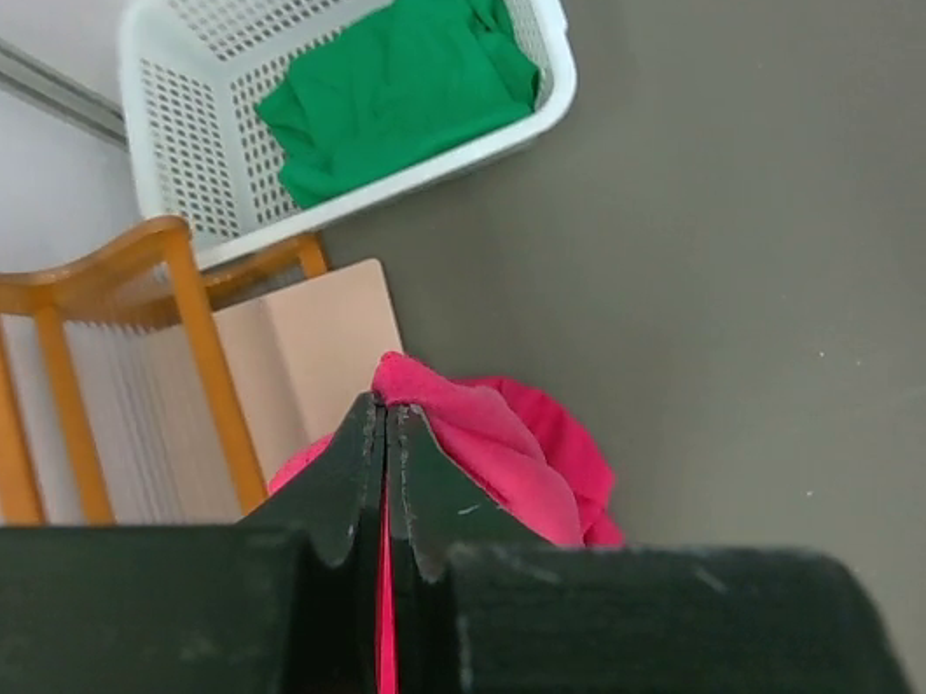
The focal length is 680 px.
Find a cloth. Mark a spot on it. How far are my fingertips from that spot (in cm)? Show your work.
Where the fingertips would meet: pixel (387, 409), depth: about 14.9 cm
Cloth: pixel (430, 74), depth: about 53.3 cm
Ahead = object depth - fingertip depth = 53.3 - 14.9 = 38.4 cm
Right of the fingertips: about 3.6 cm
Down from the fingertips: about -21.2 cm
Straight-line distance = sqrt(ahead^2 + right^2 + down^2) = sqrt(38.4^2 + 3.6^2 + (-21.2)^2) = 44.0 cm
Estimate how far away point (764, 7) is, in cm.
48.8
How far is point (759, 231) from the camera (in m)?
0.472
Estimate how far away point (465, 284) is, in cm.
54.9
